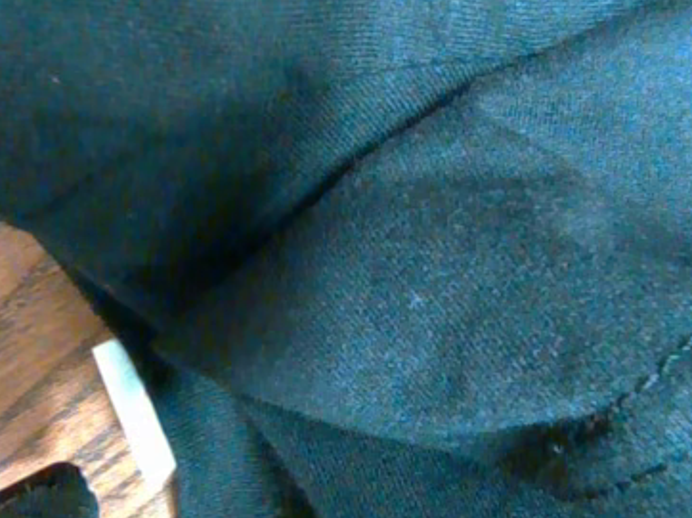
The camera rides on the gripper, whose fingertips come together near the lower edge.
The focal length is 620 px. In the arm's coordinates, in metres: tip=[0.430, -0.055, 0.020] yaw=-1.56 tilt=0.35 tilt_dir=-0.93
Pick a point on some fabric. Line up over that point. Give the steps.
Fabric: at (534, 306)
Going straight down, the gripper lands at: (380, 498)
Gap right in the picture ~ 0.010 m
Gap up in the picture ~ 0.037 m
Picture right, in the arm's axes = (cos(yaw), sin(yaw)) = (cos(-1.56), sin(-1.56)) = (0.011, -1.000)
Picture up, in the arm's axes = (-sin(yaw), cos(yaw)) = (1.000, 0.011)
Move = gap right * picture right + gap up * picture up = 0.010 * (0.011, -1.000) + 0.037 * (1.000, 0.011) = (0.037, -0.010) m
Goal = tip + move = (0.430, -0.055) + (0.037, -0.010) = (0.467, -0.065) m
Distance to move = sqrt(0.037**2 + (-0.010)**2) = 0.038 m
Lined up to begin with (within 0.02 m)? 0.038 >= 0.02, so no
